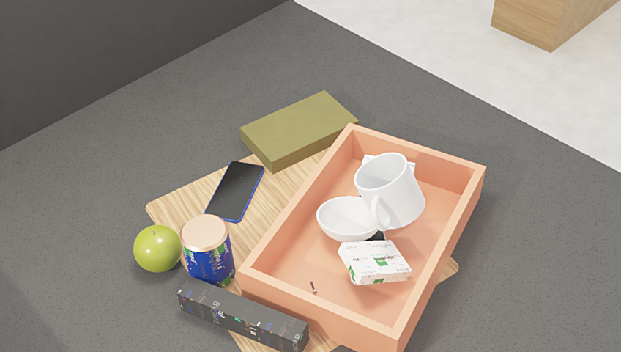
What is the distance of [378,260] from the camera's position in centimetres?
105.5

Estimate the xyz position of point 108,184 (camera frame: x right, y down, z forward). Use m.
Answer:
(-0.375, 0.016, 1.267)

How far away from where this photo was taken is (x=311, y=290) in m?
1.079

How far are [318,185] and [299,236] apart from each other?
0.309ft

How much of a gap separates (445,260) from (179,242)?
1.409 feet

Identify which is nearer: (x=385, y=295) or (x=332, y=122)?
(x=385, y=295)

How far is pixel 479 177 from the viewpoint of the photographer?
114.4 cm

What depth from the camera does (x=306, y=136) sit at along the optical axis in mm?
1293

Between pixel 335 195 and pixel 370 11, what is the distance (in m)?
1.754

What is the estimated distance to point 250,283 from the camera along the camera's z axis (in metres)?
1.028

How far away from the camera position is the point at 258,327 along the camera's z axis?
986 mm

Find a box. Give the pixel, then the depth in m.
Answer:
(374, 262), 1.049 m

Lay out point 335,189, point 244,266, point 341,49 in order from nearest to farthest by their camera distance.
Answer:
point 244,266, point 335,189, point 341,49

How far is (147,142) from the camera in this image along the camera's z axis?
1347 mm

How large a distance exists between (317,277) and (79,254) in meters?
0.406

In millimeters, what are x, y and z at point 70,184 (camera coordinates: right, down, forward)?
(-447, 16, 1271)

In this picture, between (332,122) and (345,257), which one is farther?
(332,122)

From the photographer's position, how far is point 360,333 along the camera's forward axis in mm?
965
